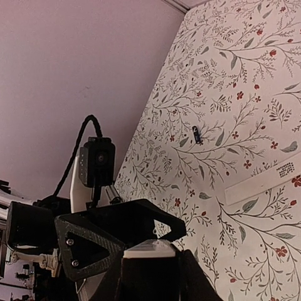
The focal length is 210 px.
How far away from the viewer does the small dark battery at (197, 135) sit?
~43.9 cm

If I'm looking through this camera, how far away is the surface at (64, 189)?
~74.3 cm

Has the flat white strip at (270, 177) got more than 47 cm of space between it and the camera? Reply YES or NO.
NO

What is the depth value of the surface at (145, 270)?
~6.7 cm

